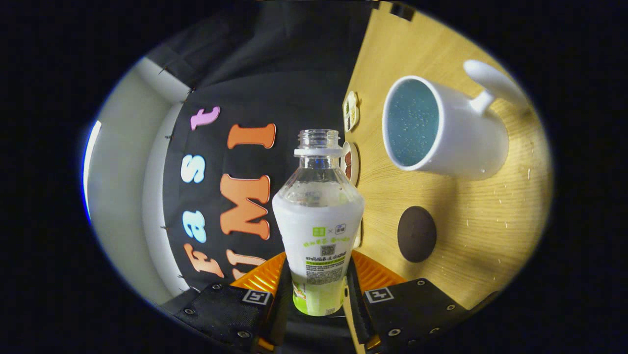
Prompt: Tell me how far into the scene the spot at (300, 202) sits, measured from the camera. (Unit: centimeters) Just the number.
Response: 8.4

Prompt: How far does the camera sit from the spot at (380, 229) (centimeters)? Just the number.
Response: 31.2

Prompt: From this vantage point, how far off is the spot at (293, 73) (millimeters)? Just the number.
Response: 839

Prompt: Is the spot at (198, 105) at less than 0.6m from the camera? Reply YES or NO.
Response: NO.

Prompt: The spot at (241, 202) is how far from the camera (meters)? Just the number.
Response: 0.725

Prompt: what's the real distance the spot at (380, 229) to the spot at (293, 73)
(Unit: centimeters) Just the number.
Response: 115.0

